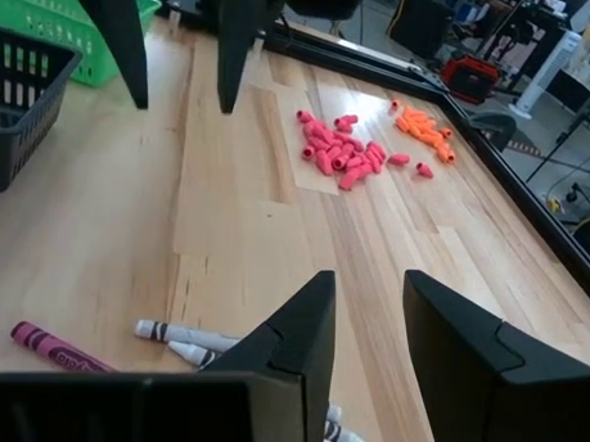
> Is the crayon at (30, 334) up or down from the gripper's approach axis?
Down
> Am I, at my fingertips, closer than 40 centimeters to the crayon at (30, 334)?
Yes
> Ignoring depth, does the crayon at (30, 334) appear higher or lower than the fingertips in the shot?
Lower
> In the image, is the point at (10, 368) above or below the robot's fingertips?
Below
